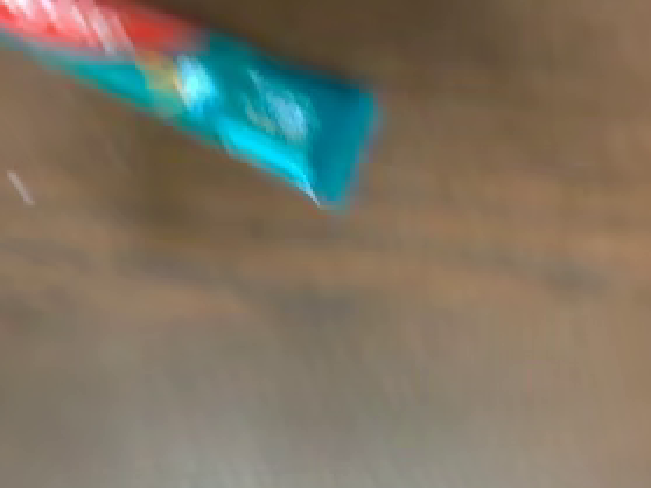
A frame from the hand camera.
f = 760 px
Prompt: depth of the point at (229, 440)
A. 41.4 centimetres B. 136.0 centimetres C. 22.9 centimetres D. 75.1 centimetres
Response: C

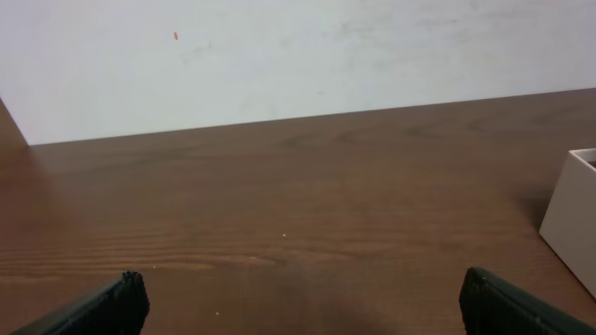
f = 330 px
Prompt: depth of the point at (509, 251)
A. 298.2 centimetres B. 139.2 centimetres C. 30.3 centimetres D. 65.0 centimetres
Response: C

